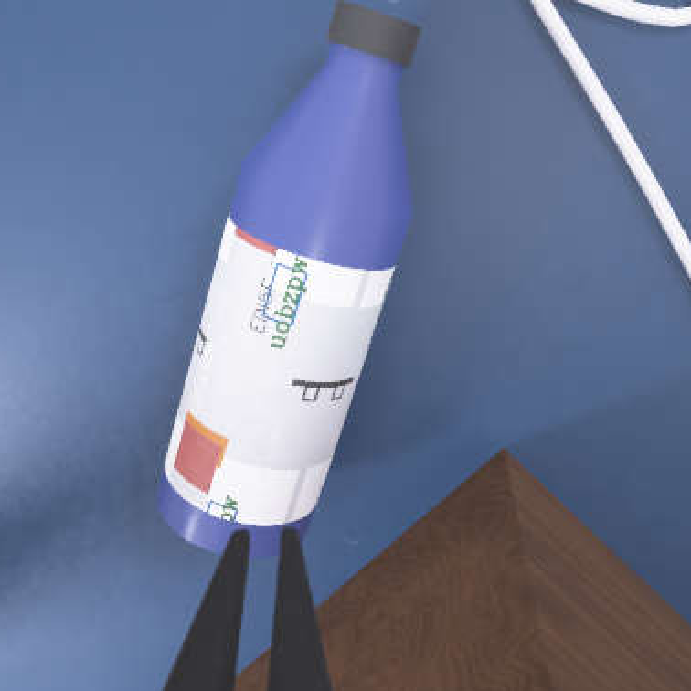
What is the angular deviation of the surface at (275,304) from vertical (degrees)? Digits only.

84

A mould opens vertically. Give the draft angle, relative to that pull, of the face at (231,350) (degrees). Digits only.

63

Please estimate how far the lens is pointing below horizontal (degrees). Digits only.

70

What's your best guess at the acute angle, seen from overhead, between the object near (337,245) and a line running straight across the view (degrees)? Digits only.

73

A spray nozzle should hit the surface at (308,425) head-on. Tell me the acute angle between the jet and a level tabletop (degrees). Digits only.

52

